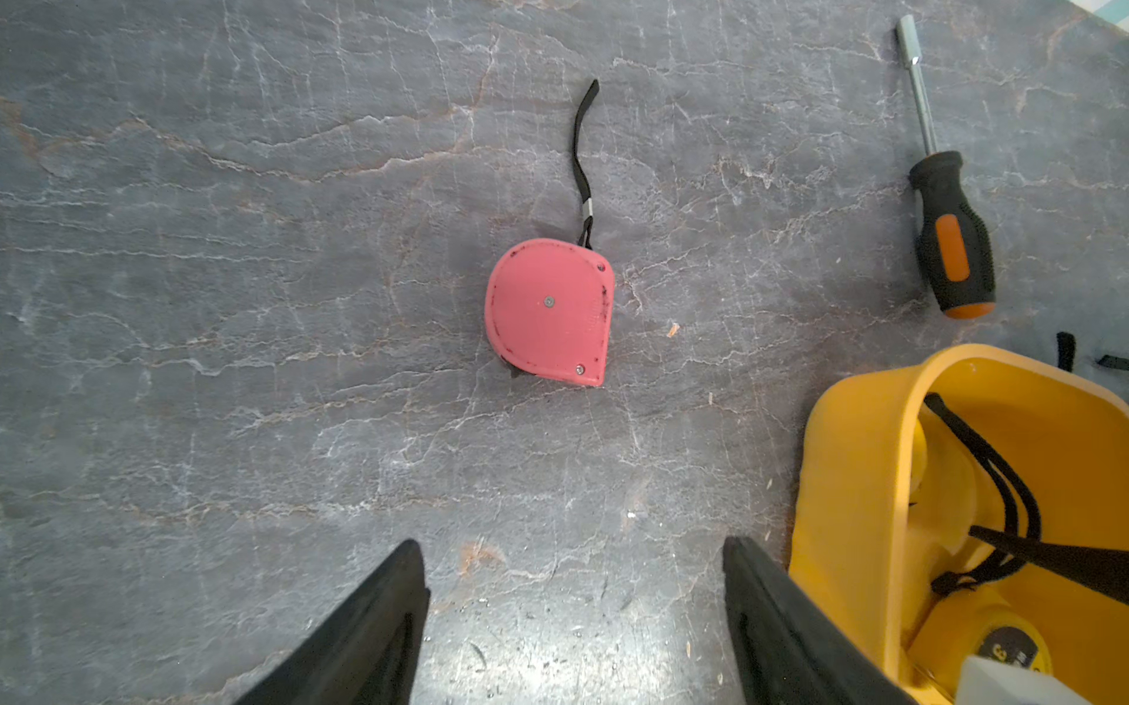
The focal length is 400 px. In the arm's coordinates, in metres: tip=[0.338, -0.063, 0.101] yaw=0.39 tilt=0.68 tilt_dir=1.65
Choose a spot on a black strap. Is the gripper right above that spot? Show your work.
Black strap: at (593, 89)
Going straight down, the gripper lands at: (524, 493)
Gap right in the picture: about 0.033 m
Gap up in the picture: about 0.195 m
Picture right, in the arm's axes = (cos(yaw), sin(yaw)) = (cos(0.39), sin(0.39)) = (0.925, 0.380)
Picture up, in the arm's axes = (-sin(yaw), cos(yaw)) = (-0.380, 0.925)
Move = gap right * picture right + gap up * picture up = 0.033 * (0.925, 0.380) + 0.195 * (-0.380, 0.925) = (-0.044, 0.193) m
Goal = tip + move = (0.338, -0.063) + (-0.044, 0.193) = (0.294, 0.130) m
Length of the move = sqrt((-0.044)^2 + 0.193^2) = 0.198 m
Lined up (within 0.02 m)? 0.198 >= 0.02, so no
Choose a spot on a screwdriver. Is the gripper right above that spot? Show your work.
Screwdriver: at (954, 248)
Going straight down, the gripper lands at: (524, 493)
Gap right in the picture: about 0.246 m
Gap up in the picture: about 0.123 m
Picture right, in the arm's axes = (cos(yaw), sin(yaw)) = (cos(0.39), sin(0.39)) = (0.925, 0.380)
Picture up, in the arm's axes = (-sin(yaw), cos(yaw)) = (-0.380, 0.925)
Move = gap right * picture right + gap up * picture up = 0.246 * (0.925, 0.380) + 0.123 * (-0.380, 0.925) = (0.181, 0.207) m
Goal = tip + move = (0.338, -0.063) + (0.181, 0.207) = (0.519, 0.144) m
Length of the move = sqrt(0.181^2 + 0.207^2) = 0.275 m
Lined up (within 0.02 m)? 0.275 >= 0.02, so no
